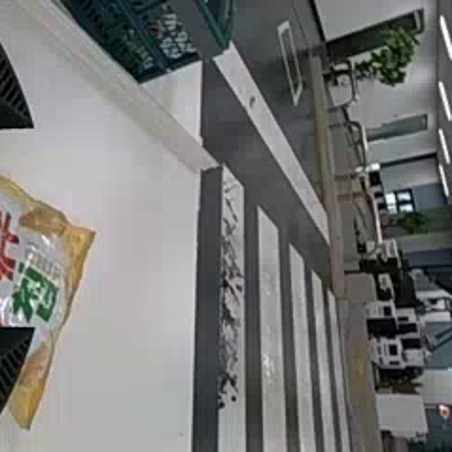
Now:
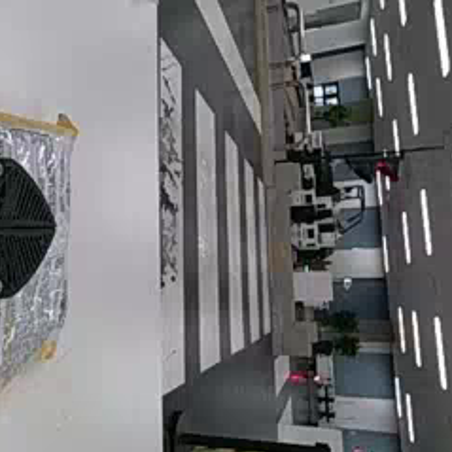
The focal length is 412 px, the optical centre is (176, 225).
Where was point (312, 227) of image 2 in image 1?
[395, 343]
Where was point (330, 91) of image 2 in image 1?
[403, 198]
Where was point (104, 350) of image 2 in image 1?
out of view
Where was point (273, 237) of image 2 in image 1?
[348, 353]
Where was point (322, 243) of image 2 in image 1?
[407, 361]
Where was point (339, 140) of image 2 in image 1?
[417, 248]
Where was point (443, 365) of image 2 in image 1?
out of view
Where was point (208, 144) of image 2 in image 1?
[272, 258]
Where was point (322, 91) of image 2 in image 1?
[394, 198]
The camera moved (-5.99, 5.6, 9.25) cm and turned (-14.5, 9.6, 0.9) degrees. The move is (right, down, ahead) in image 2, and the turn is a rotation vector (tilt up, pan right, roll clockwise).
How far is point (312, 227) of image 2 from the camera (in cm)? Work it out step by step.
In image 1: (395, 343)
Lens distortion: small
Corrected for the turn = (395, 343) rotated by (14.5, -9.6, -0.9) degrees = (308, 229)
Shift in x = 308 - 312 = -4 px, too small to triangulate
Estimated depth: about 885.4 cm
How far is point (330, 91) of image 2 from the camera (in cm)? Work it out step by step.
In image 1: (403, 198)
Lens distortion: small
Corrected for the turn = (403, 198) rotated by (14.5, -9.6, -0.9) degrees = (327, 92)
Shift in x = 327 - 330 = -3 px, too small to triangulate
Estimated depth: about 1408.7 cm
